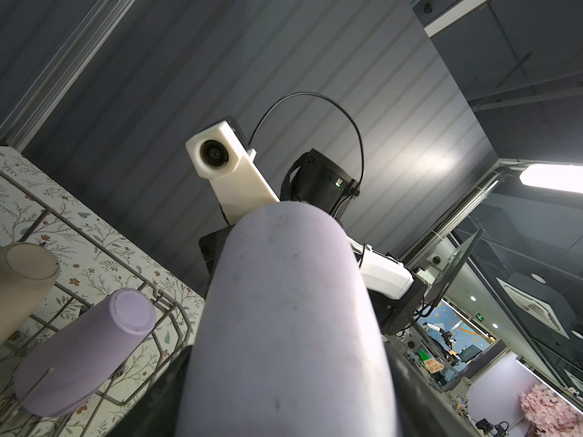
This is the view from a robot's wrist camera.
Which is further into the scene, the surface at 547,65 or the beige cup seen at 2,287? Of the surface at 547,65 and the beige cup seen at 2,287, the one with the larger depth is the surface at 547,65.
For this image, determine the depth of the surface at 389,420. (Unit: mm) The distance from the camera to the surface at 389,420 is 63 millimeters.
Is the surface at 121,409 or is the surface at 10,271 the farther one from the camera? Looking at the surface at 121,409 and the surface at 10,271, the one further back is the surface at 121,409.
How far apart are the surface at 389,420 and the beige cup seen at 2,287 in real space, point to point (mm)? The segment joining the surface at 389,420 and the beige cup seen at 2,287 has a length of 352 millimeters.
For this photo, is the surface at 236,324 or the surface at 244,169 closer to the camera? Between the surface at 244,169 and the surface at 236,324, the nearer to the camera turns out to be the surface at 236,324.
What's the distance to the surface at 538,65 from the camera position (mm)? From where the picture was taken, the surface at 538,65 is about 2346 millimeters away.
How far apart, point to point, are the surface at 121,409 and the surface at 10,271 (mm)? The surface at 121,409 and the surface at 10,271 are 251 millimeters apart.
